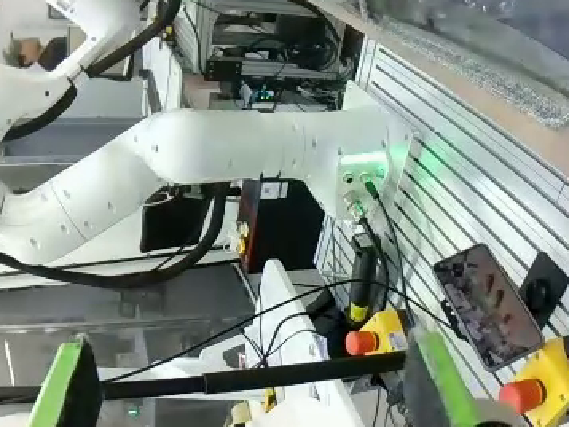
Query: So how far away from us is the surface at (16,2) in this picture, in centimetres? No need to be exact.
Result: Around 514 cm
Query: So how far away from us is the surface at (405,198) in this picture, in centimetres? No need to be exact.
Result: Around 89 cm
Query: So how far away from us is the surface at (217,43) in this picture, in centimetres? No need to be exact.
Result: Around 226 cm
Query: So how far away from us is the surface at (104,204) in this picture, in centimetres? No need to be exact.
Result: Around 78 cm
